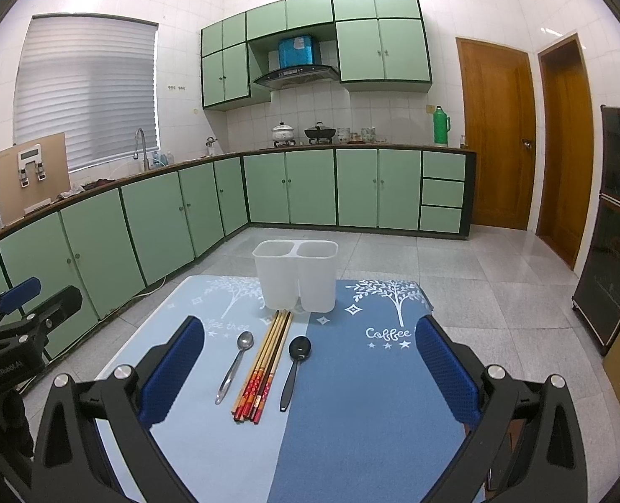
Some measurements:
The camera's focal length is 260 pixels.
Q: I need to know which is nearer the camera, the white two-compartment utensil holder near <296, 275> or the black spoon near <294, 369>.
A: The black spoon.
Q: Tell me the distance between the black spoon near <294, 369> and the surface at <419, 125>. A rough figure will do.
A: Around 8 ft.
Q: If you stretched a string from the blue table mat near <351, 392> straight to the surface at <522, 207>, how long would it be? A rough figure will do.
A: Around 10 ft.
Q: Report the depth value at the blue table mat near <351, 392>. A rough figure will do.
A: Around 1 ft.
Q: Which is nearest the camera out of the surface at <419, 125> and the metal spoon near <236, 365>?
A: The metal spoon near <236, 365>.
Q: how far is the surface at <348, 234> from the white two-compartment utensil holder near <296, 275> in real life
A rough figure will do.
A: Around 6 ft.
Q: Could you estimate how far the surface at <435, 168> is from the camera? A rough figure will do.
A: Around 6 ft.
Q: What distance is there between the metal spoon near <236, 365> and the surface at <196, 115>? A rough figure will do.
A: Around 9 ft.
